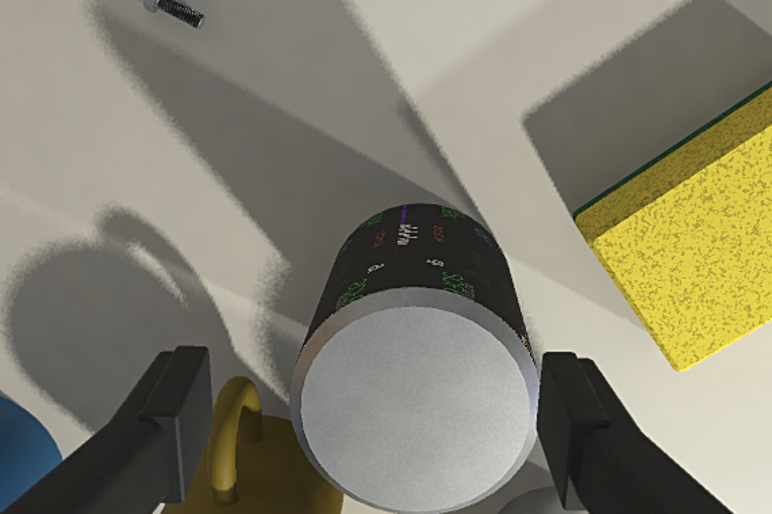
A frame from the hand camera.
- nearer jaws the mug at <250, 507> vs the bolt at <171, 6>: The mug
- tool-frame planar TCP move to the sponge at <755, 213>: Right by 13.0 centimetres; up by 0.5 centimetres
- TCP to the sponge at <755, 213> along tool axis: 12.1 centimetres
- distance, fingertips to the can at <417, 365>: 5.9 centimetres
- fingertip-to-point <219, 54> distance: 18.9 centimetres
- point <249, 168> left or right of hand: Left
